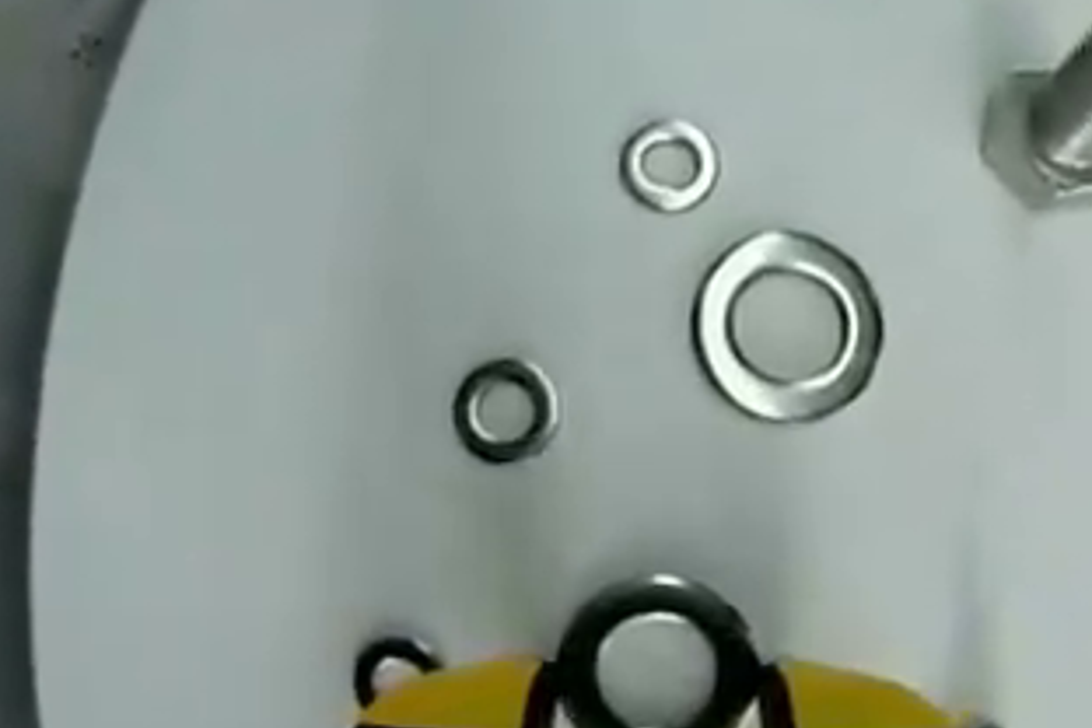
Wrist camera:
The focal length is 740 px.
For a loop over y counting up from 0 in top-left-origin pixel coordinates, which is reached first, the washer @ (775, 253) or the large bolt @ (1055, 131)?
The large bolt
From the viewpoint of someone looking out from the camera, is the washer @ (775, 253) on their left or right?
Right
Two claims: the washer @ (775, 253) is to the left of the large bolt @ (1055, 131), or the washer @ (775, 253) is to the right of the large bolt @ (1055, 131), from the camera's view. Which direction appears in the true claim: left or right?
Left
